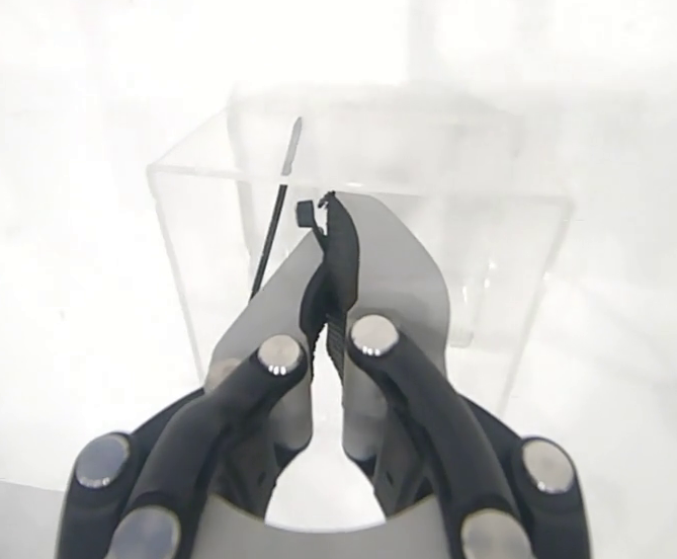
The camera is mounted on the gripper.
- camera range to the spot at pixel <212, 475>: 0.074 meters
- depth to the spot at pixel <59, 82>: 0.136 meters
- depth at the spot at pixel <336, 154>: 0.137 meters
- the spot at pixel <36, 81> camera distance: 0.136 meters
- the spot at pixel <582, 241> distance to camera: 0.142 meters
